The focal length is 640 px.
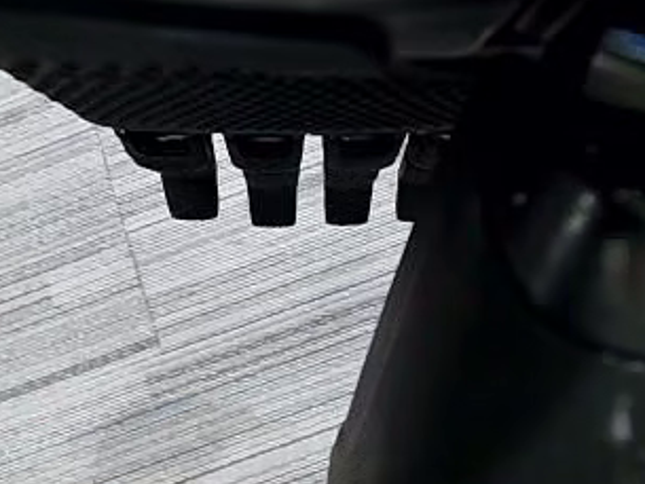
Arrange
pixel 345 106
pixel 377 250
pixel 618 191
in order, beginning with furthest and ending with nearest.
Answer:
pixel 377 250 → pixel 345 106 → pixel 618 191

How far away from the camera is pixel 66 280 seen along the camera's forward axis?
0.633 m

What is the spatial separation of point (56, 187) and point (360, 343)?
1.160 feet

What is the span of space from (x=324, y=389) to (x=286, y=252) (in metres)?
0.138

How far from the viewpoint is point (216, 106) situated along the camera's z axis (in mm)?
82

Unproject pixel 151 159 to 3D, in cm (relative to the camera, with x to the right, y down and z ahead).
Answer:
(-3.4, -1.6, 13.0)

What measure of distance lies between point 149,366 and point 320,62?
57.4 cm

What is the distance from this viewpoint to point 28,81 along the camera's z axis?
0.077 metres

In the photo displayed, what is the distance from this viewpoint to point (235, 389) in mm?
580

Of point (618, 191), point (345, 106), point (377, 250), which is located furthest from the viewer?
point (377, 250)

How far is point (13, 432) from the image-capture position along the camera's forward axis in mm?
589

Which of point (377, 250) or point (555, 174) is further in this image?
point (377, 250)

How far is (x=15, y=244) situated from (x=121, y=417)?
213 millimetres

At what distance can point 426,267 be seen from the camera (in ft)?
0.205

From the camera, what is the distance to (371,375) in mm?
74

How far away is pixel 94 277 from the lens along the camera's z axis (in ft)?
2.068

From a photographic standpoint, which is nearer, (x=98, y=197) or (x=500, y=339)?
(x=500, y=339)

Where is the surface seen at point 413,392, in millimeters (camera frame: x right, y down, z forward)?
(9, 15, 62)

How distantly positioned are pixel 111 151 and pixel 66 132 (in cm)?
5.6

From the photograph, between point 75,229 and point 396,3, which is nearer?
point 396,3

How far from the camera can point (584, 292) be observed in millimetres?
49

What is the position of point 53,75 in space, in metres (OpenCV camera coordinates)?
(-0.031, -0.019, 0.076)

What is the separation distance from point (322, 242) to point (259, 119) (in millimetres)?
534
